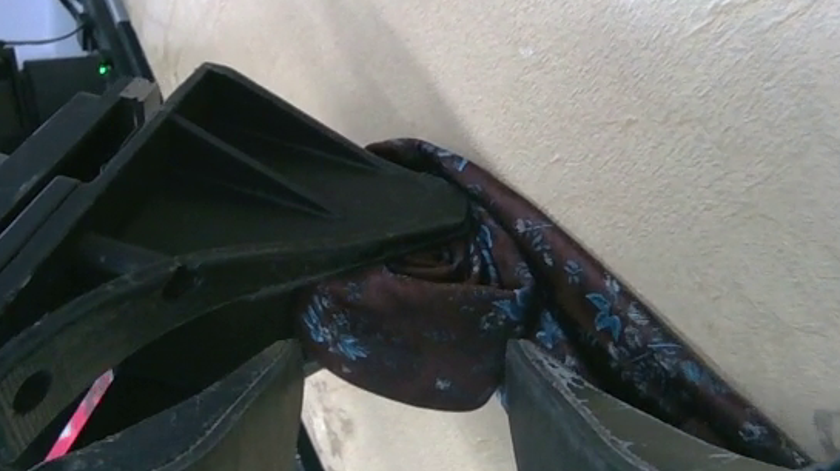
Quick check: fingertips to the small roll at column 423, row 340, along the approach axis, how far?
1.3 centimetres

